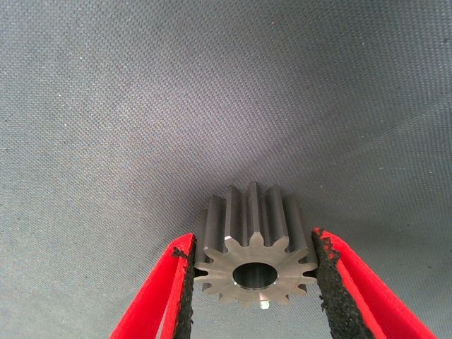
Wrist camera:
the small gear @ (255, 256) grasp width	3.7 cm
